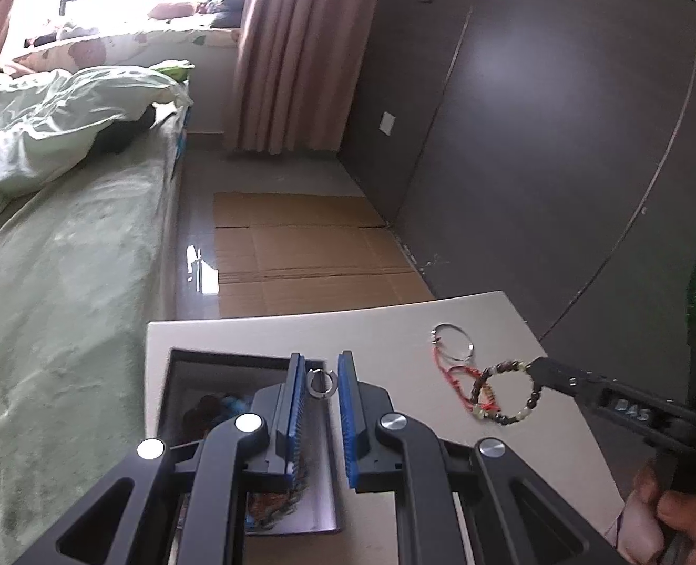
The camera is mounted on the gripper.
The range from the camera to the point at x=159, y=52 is 40.0 in.
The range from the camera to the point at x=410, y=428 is 2.8 in.
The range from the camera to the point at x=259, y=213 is 47.0 in.
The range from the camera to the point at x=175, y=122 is 27.3 in.
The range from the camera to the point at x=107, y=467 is 6.2 in.
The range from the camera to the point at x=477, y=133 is 33.3 in.
